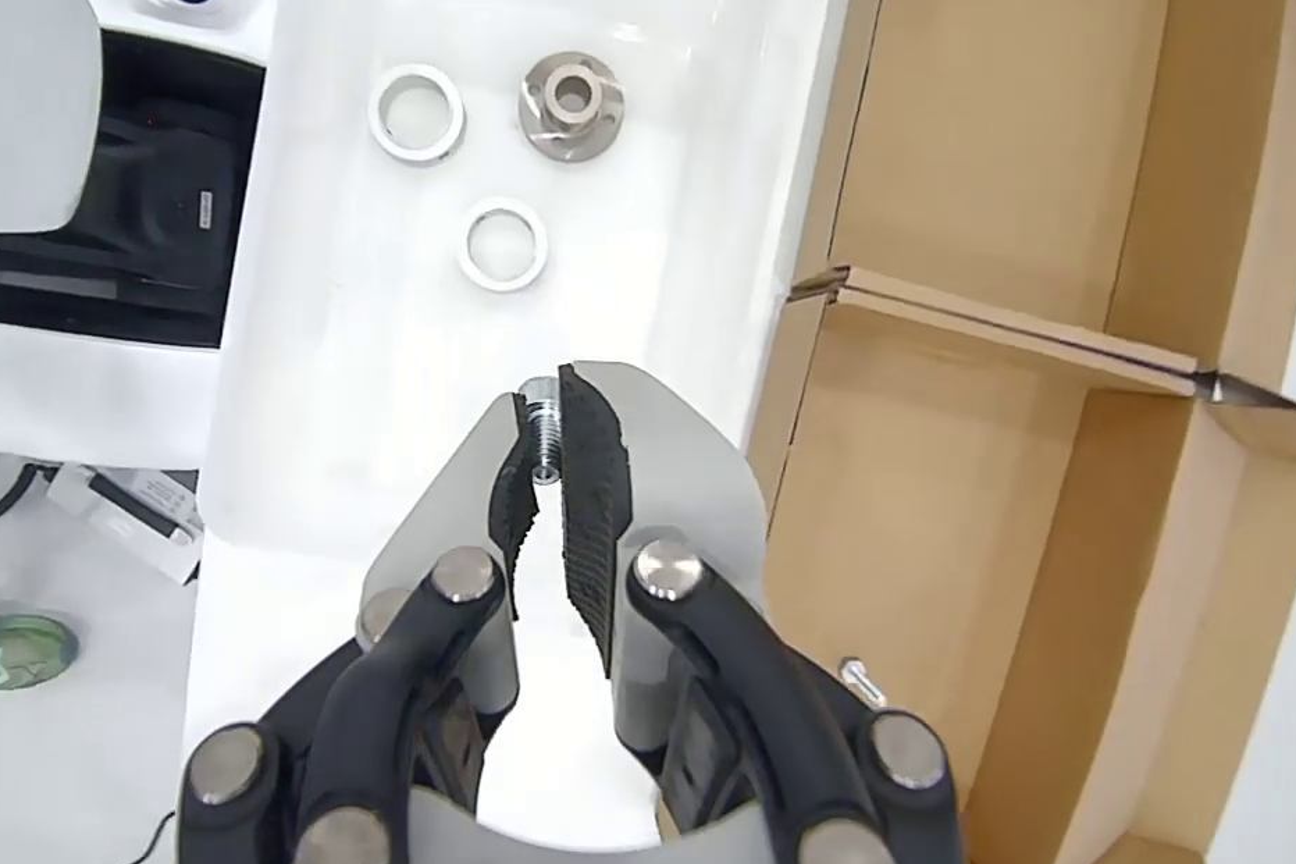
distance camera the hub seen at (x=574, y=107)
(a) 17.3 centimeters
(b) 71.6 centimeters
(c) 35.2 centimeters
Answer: (c)
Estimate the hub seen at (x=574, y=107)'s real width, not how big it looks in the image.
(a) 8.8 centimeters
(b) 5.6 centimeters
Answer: (b)
